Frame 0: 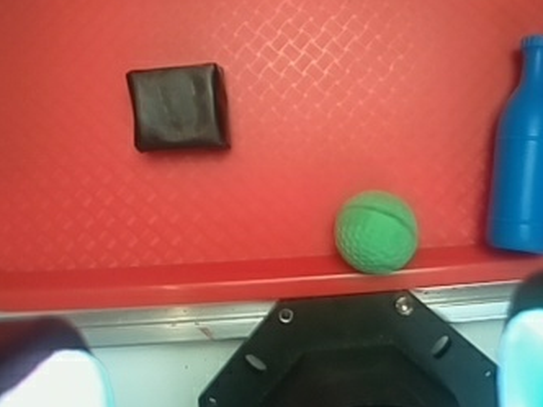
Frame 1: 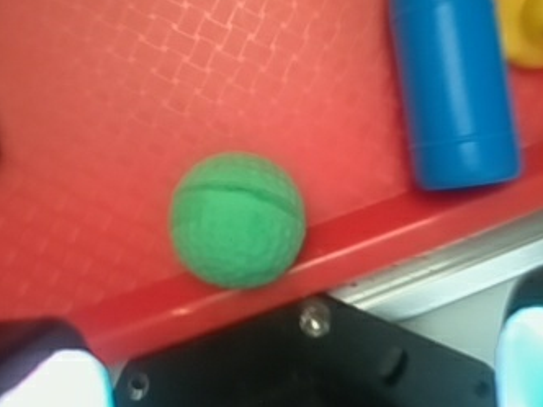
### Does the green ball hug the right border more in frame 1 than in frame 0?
no

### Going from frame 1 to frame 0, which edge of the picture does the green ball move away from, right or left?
left

